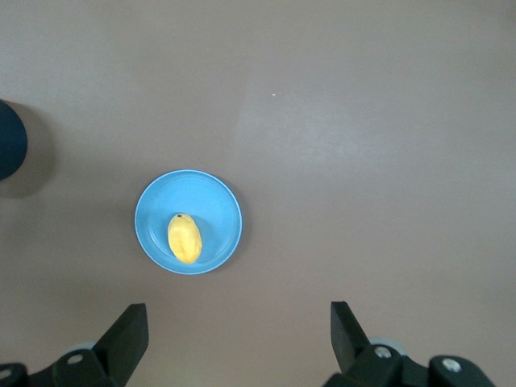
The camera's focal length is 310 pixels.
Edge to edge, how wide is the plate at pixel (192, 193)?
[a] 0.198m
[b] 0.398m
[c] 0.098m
[a]
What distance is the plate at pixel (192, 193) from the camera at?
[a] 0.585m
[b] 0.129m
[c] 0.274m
[a]
